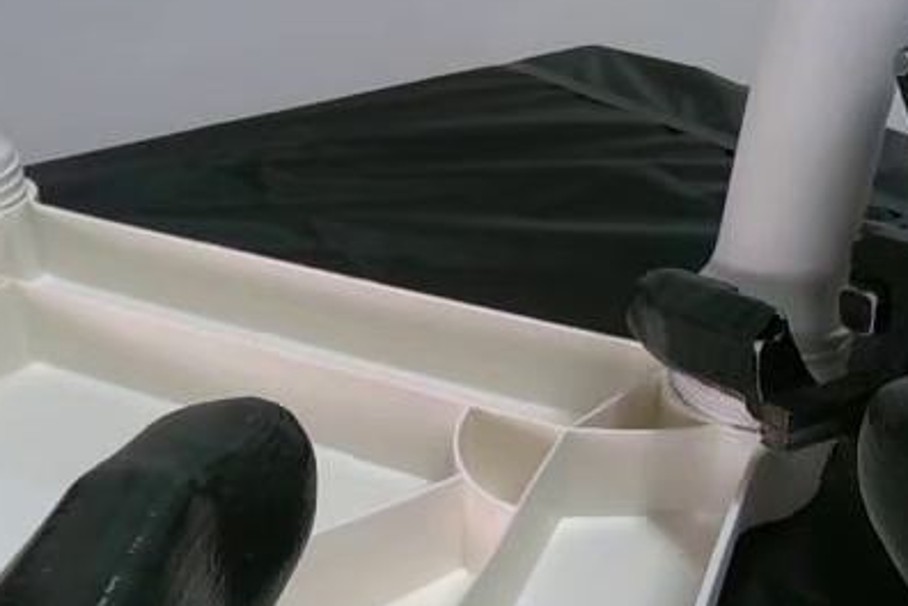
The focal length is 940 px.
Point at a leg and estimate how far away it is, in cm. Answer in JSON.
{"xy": [831, 72], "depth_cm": 23.9}
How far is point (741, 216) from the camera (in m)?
0.264
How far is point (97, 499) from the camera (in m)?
0.072
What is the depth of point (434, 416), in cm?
30.3
